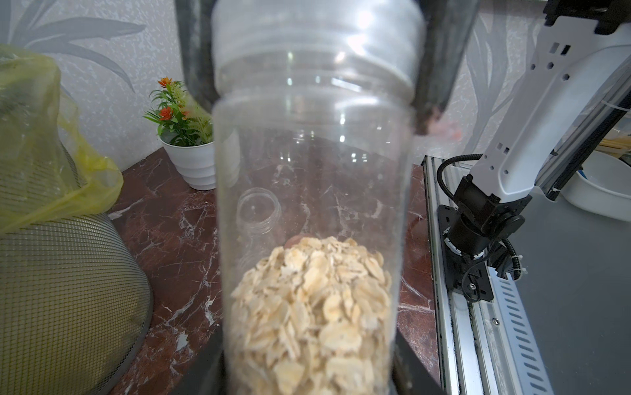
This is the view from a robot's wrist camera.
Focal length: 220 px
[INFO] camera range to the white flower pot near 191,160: 0.432 m.
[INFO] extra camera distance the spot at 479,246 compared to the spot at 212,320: 0.074 m.
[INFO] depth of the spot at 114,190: 0.220 m.
